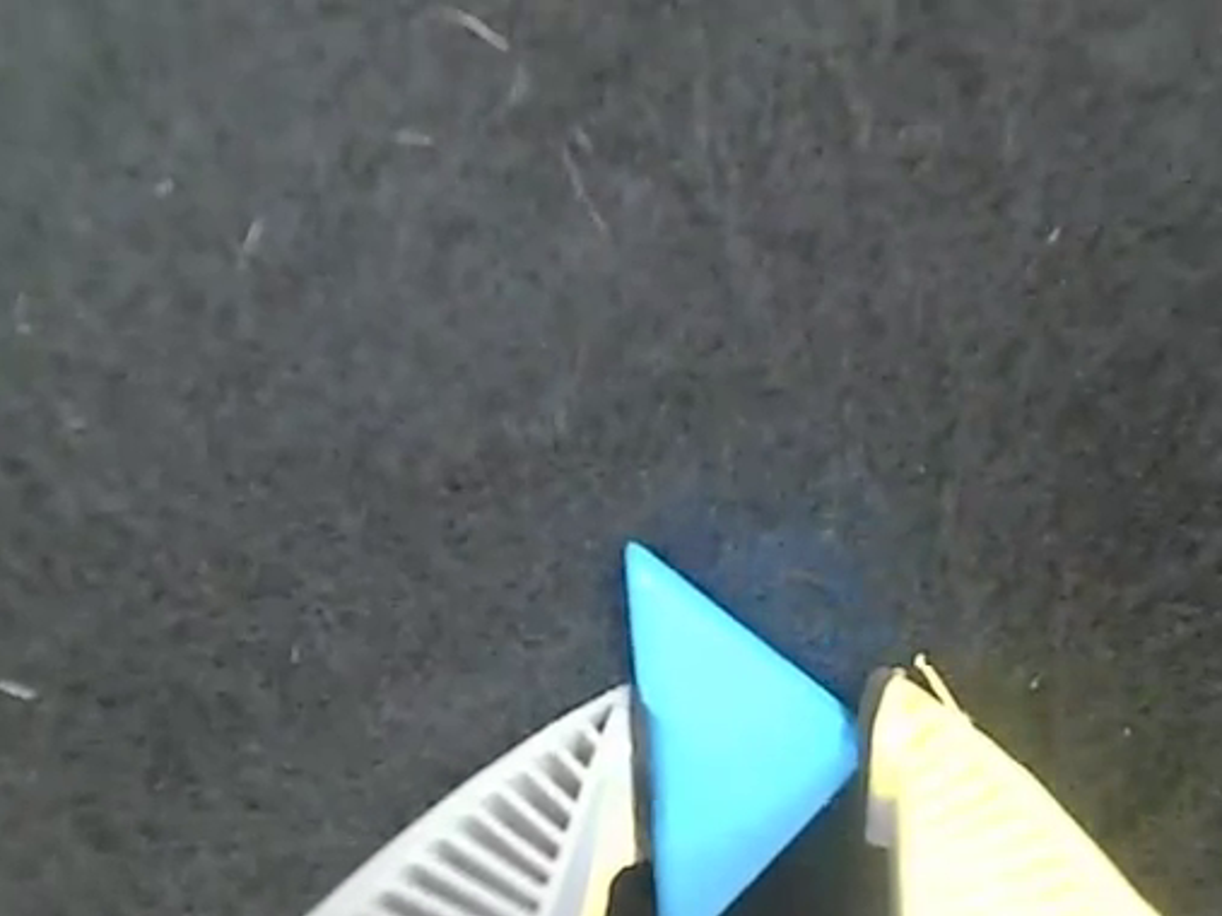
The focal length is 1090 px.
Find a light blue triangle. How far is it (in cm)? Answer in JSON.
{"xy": [719, 741], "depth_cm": 10.9}
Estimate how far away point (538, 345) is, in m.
0.10
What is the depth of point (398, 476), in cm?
10.3
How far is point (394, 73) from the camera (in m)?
0.09
